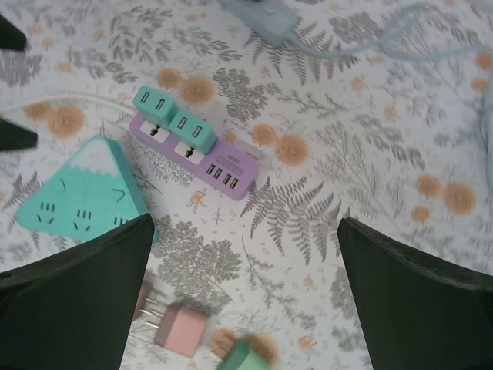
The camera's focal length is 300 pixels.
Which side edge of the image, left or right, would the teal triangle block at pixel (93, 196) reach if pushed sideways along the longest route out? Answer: right
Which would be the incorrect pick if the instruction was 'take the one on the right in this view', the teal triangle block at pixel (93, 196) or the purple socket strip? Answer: the teal triangle block
